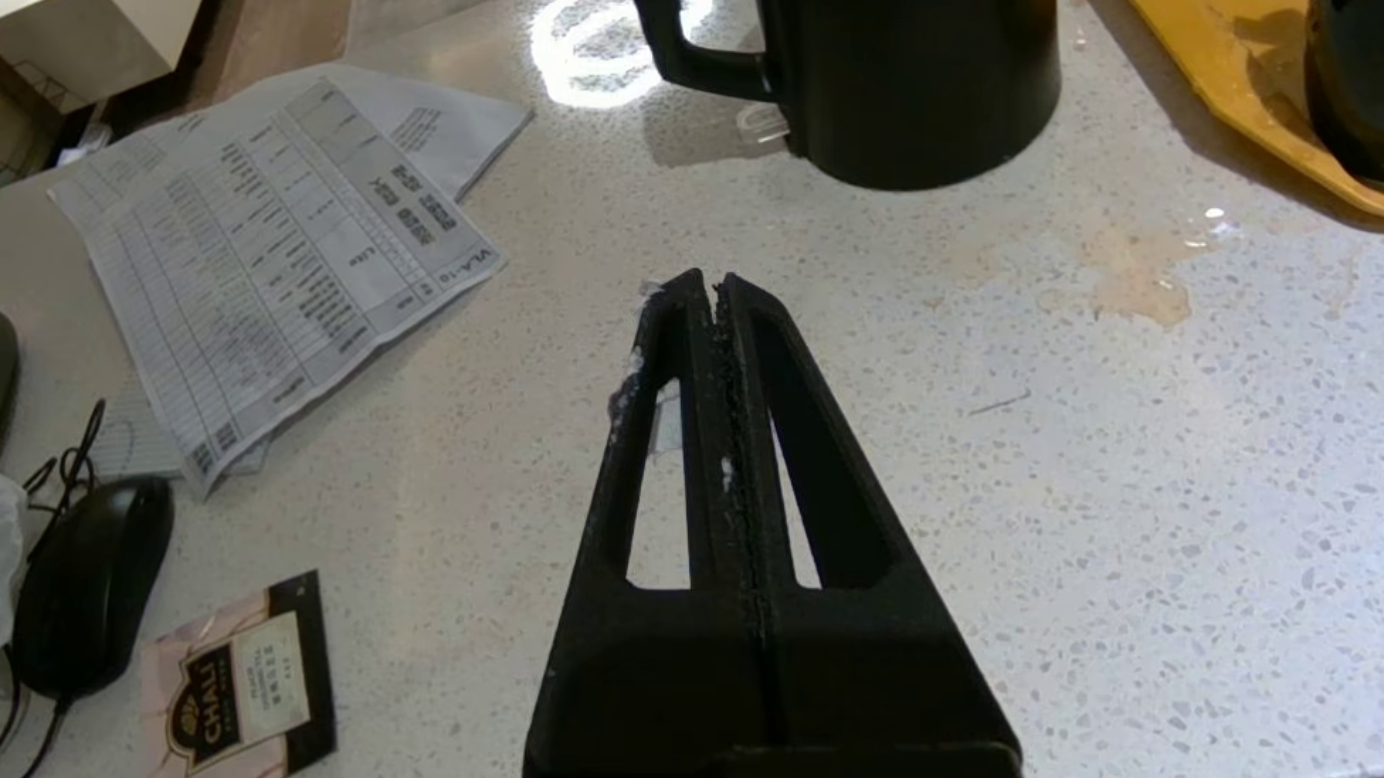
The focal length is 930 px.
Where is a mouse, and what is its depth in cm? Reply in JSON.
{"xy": [87, 587], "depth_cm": 45.1}
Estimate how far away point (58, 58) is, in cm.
228.4
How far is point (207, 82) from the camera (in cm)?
253.2
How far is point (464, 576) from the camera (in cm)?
41.1
